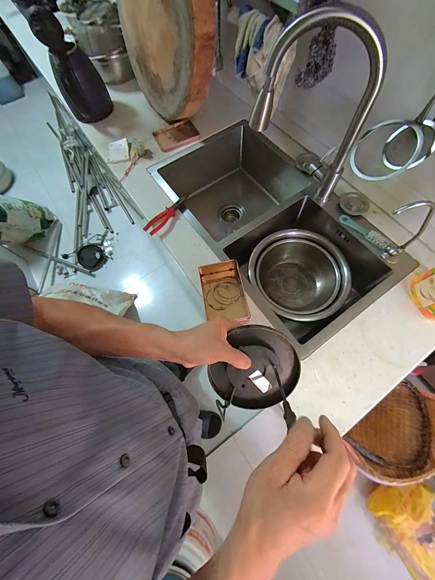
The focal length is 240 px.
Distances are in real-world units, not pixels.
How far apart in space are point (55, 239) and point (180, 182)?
1.254 m

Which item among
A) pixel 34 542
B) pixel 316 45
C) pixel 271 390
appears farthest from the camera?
pixel 316 45

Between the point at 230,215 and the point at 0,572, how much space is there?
0.977 m

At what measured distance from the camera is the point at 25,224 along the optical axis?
1.430 metres

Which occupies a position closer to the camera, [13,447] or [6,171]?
[13,447]

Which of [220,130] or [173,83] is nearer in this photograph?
[173,83]

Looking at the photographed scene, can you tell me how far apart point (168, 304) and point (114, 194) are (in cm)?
97.8

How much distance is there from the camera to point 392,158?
0.529 metres

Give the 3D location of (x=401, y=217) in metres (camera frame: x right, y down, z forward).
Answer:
(0.517, -0.205, 0.654)

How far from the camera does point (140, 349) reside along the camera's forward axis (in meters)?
0.380

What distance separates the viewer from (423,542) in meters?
0.921

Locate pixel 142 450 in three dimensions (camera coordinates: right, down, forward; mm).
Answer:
(-85, 182, 286)

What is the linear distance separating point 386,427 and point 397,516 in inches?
16.62

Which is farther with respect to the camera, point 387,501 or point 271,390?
point 387,501

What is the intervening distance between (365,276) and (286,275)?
0.840ft

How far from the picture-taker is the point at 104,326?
0.381 meters

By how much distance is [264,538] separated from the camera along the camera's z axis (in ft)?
0.759

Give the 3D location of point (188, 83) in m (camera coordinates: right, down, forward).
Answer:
(-0.085, -0.598, 0.661)

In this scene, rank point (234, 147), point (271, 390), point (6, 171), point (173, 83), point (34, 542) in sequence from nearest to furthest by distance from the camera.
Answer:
1. point (34, 542)
2. point (271, 390)
3. point (173, 83)
4. point (234, 147)
5. point (6, 171)

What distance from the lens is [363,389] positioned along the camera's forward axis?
0.539m

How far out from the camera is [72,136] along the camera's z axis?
6.215 ft

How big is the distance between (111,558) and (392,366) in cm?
59.1

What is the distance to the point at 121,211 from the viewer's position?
5.723 feet
